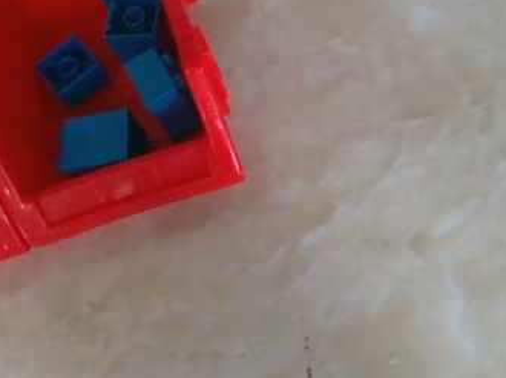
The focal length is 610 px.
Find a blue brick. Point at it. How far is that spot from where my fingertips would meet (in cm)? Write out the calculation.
Where the fingertips would meet: pixel (246, 350), depth ~ 9.3 cm
Blue brick: pixel (69, 69), depth ~ 37.4 cm
Ahead = object depth - fingertip depth = 37.4 - 9.3 = 28.1 cm
Right of the fingertips ~ -10.8 cm
Down from the fingertips ~ -6.8 cm
Distance = sqrt(ahead**2 + right**2 + down**2) = sqrt(28.1**2 + (-10.8)**2 + (-6.8)**2) = 30.9 cm
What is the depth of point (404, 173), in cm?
32.0
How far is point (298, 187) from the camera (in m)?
0.329
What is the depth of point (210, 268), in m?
0.319
